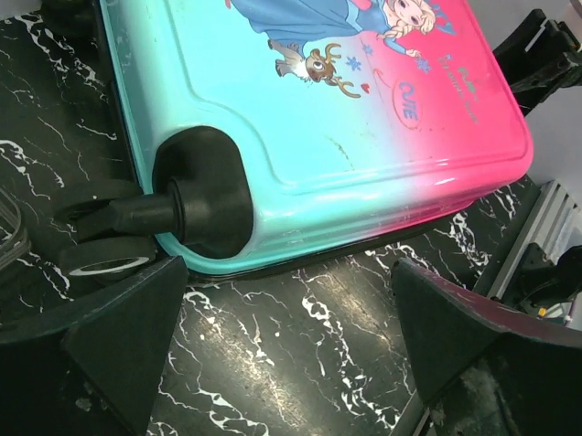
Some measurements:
> What's the distance from my viewpoint to point column 154, row 164?
24.5 cm
> What is the true 3D distance from point column 361, row 303 to point column 244, row 120?
34.3 cm
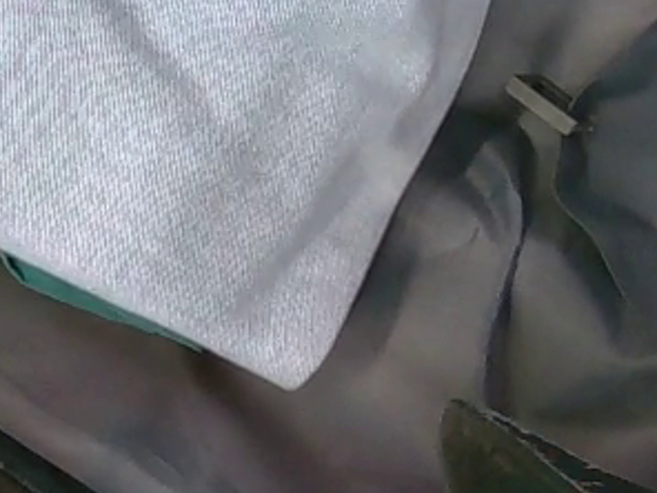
> What's the distance from my viewpoint to point column 598, row 360?
30.4 cm
> What is the true 3D distance from point column 112, row 258 to point column 289, row 436?
9.3 cm
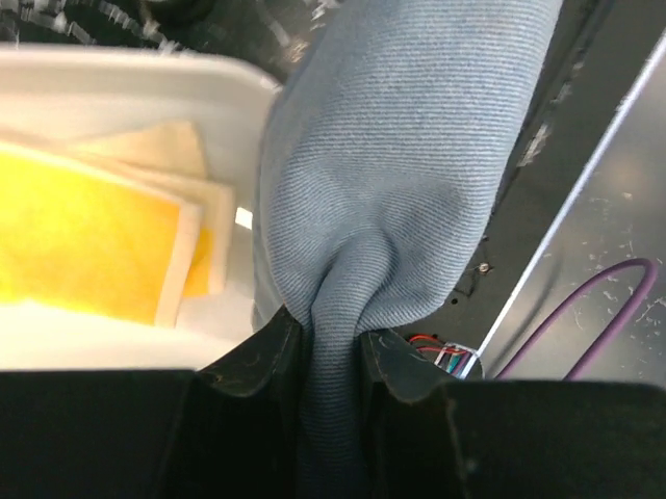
> What's the distance from my viewpoint to point column 630, row 123?
36.1 cm
> What is the true 3D distance from point column 446, row 151 to point column 630, row 123?
37.0 cm
